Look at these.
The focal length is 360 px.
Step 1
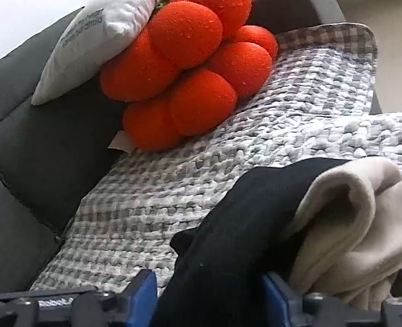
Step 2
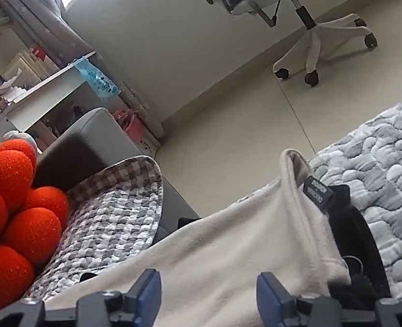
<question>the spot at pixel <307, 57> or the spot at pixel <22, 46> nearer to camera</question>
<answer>spot at pixel <307, 57></answer>
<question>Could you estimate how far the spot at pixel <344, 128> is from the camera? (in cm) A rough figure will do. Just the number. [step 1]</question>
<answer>38</answer>
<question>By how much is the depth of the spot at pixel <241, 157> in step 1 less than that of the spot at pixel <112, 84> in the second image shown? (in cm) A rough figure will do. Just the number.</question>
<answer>137</answer>
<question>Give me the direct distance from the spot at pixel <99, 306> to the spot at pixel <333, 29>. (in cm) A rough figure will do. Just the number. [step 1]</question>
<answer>74</answer>
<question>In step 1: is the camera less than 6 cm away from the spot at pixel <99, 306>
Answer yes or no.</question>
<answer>no</answer>
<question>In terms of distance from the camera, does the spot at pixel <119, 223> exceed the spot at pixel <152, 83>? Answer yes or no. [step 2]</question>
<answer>no</answer>
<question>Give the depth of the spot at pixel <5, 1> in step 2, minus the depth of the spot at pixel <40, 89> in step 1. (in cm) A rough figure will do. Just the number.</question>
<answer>103</answer>
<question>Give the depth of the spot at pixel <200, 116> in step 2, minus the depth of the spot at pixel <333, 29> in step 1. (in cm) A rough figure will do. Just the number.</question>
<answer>144</answer>
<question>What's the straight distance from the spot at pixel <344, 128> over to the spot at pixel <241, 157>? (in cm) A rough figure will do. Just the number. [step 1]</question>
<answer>15</answer>
